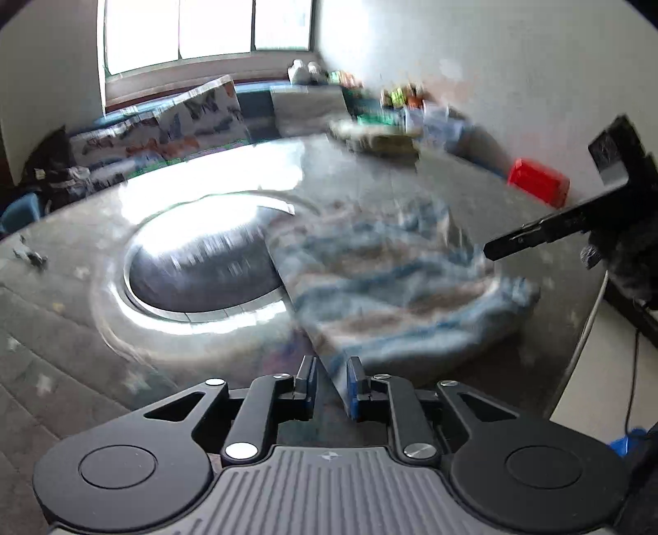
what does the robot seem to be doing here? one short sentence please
it seems to be handling or wiping with a cloth on a table.
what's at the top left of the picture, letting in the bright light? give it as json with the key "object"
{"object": "window"}
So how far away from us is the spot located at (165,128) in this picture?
roughly 1.419 meters
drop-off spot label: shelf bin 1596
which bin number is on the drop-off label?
shelf bin 1596
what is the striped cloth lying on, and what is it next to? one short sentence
the striped cloth is on the table, next to the shiny round inset.
